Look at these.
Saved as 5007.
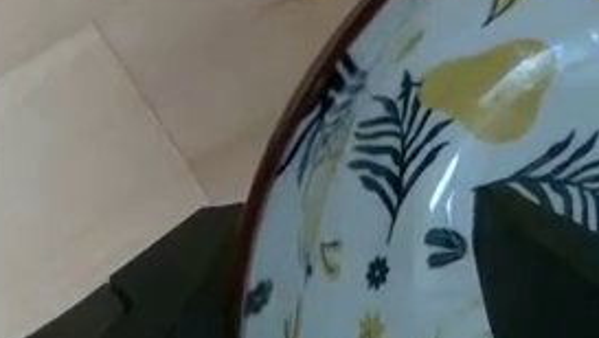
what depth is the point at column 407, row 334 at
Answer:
~0.117 meters.
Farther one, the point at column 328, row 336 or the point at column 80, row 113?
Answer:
The point at column 80, row 113.
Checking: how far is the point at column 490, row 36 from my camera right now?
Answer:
~0.103 meters.
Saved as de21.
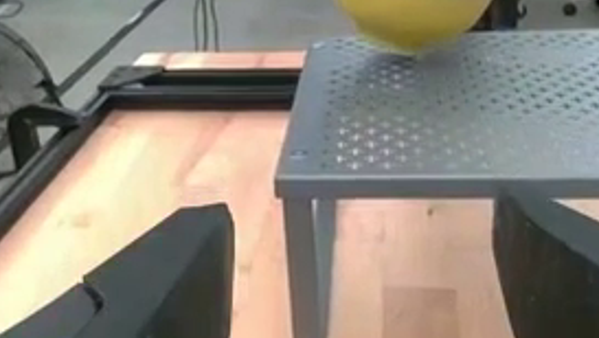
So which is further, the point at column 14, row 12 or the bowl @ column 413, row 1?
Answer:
The point at column 14, row 12.
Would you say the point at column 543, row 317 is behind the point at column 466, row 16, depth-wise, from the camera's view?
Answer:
No.
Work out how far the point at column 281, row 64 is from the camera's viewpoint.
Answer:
~0.843 meters.
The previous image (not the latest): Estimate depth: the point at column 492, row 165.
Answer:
~0.116 meters.
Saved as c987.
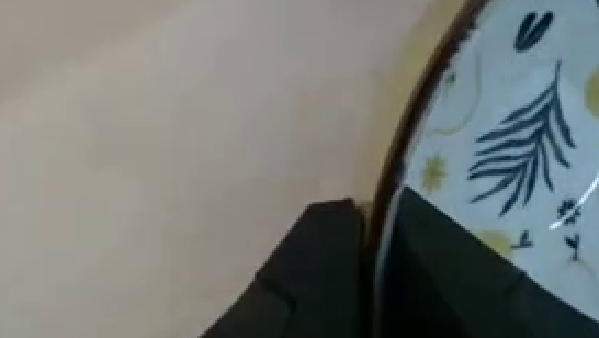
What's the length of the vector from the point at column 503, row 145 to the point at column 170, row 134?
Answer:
~0.128 meters.
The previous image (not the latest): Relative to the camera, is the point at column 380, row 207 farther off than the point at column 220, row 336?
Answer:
Yes.
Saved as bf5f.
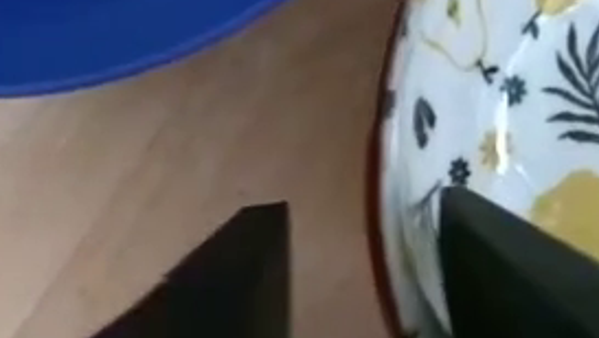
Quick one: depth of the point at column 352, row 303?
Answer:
~0.151 meters.
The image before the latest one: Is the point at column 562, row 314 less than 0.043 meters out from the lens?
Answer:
No.
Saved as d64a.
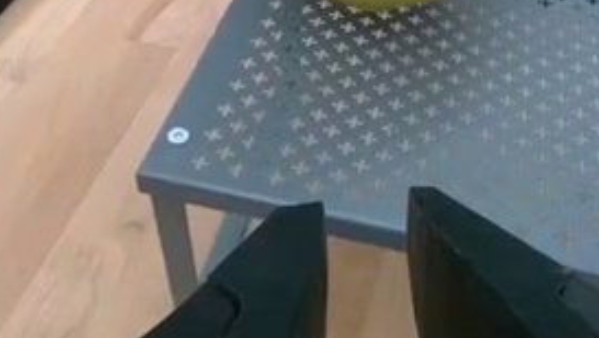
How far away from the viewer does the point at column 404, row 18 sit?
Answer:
~0.354 meters.
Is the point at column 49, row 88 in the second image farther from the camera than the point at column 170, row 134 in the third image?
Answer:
Yes.
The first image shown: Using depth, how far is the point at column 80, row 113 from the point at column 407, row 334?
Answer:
~0.074 meters.
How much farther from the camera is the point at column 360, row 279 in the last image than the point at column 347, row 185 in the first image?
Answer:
0.314 meters.
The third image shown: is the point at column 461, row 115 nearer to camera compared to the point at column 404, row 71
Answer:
Yes.
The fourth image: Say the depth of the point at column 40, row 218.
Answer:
~0.130 meters.
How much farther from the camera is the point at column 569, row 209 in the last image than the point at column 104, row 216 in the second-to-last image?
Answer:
0.147 meters.
